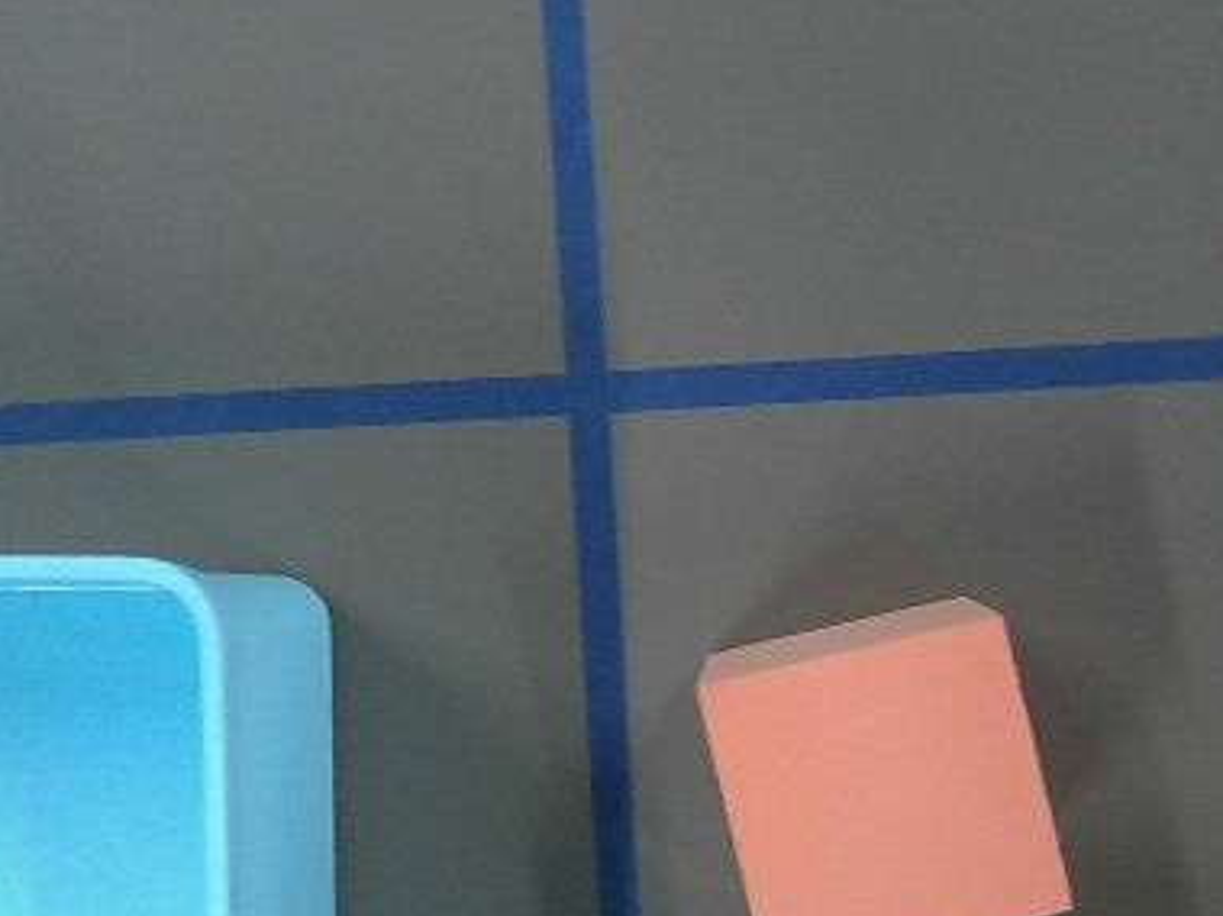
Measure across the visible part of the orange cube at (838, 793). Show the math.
True size ~ 6.2 cm
Edge pixels: (729, 819), (1034, 748)
Size in the image = sqrt((1034 - 729)**2 + (819 - 748)**2) = 313 px
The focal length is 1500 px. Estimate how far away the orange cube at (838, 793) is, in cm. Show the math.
Depth = focal length * true size / size in the image = 1500 * 6.2 / 313 = 29.7 cm
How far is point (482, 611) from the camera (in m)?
0.364
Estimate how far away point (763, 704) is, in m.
0.302
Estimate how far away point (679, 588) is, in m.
0.360
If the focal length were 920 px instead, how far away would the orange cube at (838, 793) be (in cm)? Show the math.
Depth = focal length * true size / size in the image = 920 * 6.2 / 313 = 18.2 cm
